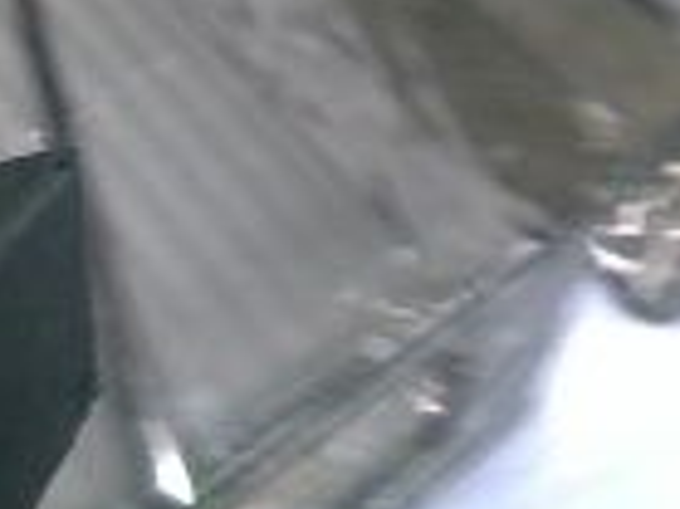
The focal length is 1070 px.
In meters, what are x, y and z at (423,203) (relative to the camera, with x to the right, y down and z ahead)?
(0.017, -0.011, 0.220)

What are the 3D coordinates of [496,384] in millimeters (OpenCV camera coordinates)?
(28, 23, 191)

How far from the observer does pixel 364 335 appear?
223 millimetres

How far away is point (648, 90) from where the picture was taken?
18.2 centimetres

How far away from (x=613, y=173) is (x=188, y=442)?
0.334 feet

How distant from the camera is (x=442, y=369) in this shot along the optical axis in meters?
0.156

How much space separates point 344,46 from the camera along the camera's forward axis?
0.211m

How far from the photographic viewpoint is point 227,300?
0.226 metres

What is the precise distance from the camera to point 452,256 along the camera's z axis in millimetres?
223

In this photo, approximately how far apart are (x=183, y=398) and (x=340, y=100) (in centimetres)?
6.9

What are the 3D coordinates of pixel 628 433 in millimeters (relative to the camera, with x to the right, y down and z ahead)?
(58, 35, 214)

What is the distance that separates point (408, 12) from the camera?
0.184m

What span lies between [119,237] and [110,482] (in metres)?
0.054

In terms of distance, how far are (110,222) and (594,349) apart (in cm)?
10.8

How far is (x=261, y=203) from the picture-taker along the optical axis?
239 millimetres

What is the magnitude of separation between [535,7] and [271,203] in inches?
3.03

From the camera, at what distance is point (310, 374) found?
21.8cm

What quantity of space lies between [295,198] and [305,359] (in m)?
0.039
